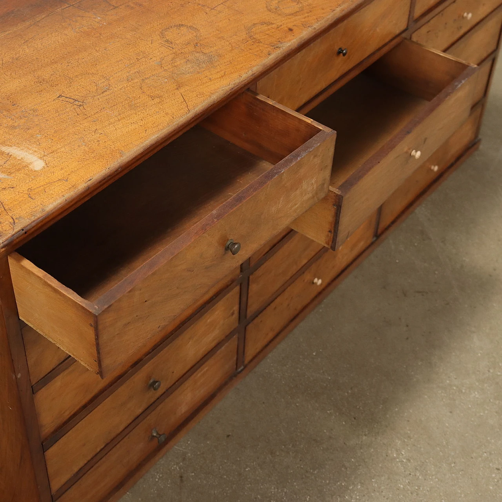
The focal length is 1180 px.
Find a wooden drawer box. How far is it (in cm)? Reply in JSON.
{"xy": [170, 230], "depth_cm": 151.3}
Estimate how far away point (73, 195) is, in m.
1.304
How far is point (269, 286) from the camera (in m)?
1.827
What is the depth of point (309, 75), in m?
1.638
